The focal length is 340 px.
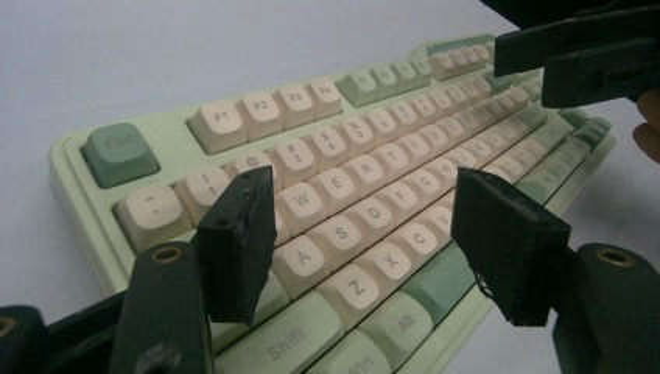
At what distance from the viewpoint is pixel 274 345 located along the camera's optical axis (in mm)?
96

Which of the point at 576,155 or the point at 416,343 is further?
the point at 576,155

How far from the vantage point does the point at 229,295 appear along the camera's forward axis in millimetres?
69

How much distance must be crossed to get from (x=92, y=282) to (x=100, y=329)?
0.237 ft

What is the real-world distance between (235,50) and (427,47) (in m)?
0.142

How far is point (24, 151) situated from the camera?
141 millimetres

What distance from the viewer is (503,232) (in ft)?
0.248

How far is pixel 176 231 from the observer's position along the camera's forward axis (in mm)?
107

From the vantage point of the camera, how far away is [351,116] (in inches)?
6.98

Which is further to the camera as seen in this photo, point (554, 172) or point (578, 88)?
point (554, 172)

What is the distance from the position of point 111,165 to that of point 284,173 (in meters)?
0.059

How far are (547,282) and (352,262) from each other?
68 mm

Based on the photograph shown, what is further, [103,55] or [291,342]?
[103,55]

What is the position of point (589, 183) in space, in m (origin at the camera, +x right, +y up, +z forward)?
(0.211, 0.004, 0.272)

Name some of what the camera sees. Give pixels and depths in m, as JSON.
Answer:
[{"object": "keyboard", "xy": [257, 117], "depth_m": 0.141}]

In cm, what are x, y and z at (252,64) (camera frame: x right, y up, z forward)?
(-5.2, 8.3, 22.9)

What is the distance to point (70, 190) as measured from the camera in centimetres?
10.9

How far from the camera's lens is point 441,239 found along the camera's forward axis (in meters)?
0.143
